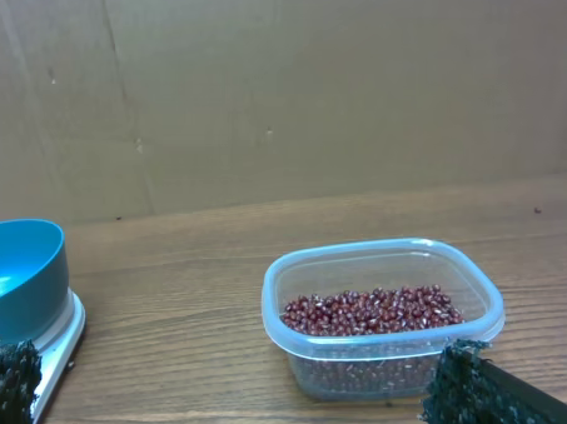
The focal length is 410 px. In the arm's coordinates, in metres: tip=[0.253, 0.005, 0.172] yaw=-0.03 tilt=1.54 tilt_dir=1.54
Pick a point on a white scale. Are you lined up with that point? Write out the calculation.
White scale: pixel (58, 342)
Going straight down, the gripper lands: below the image
Error right in the image ≈ -0.185 m
Error up in the image ≈ 0.204 m
Image right, in the arm's axes = (cos(yaw), sin(yaw)) = (cos(-0.03), sin(-0.03)) = (1.000, -0.030)
Image up, in the arm's axes = (-sin(yaw), cos(yaw)) = (0.030, 1.000)
Move = error right * image right + error up * image up = -0.185 * (1.000, -0.030) + 0.204 * (0.030, 1.000) = (-0.179, 0.210) m
Target = tip + move = (0.253, 0.005) + (-0.179, 0.210) = (0.074, 0.215) m
Length of the move = sqrt((-0.179)^2 + 0.210^2) = 0.276 m
Lined up (within 0.02 m)? 0.276 >= 0.02, so no
